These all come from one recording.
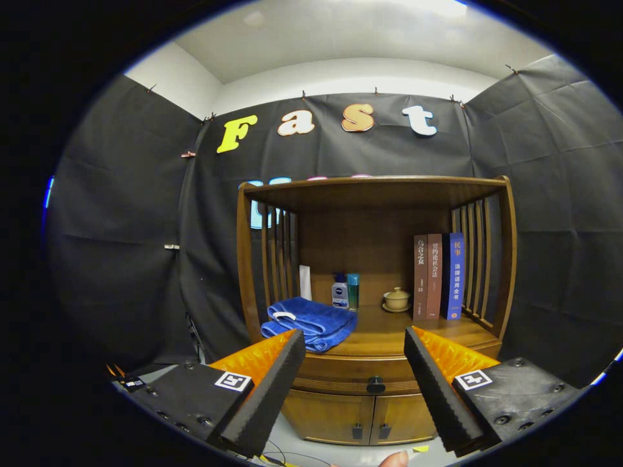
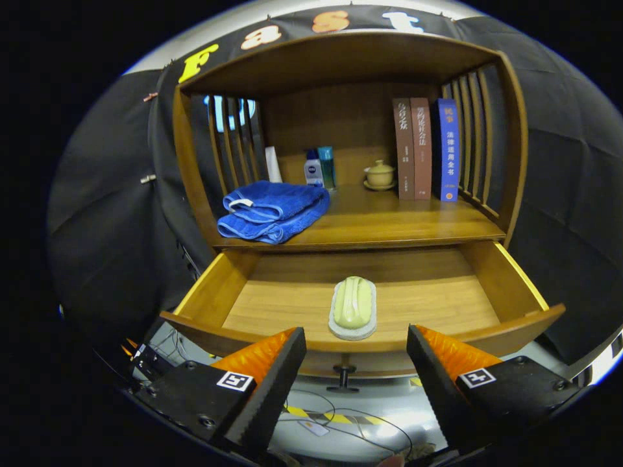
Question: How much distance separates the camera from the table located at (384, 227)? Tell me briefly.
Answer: Close to 33 centimeters.

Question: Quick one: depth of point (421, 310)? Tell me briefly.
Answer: About 28 centimeters.

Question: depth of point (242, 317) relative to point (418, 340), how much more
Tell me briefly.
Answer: About 24 centimeters.

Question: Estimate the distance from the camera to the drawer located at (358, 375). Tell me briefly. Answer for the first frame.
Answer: Approximately 33 centimeters.

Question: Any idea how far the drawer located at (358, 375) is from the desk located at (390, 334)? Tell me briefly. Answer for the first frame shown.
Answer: ~14 centimeters

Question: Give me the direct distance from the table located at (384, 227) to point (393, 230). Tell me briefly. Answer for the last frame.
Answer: roughly 2 centimeters

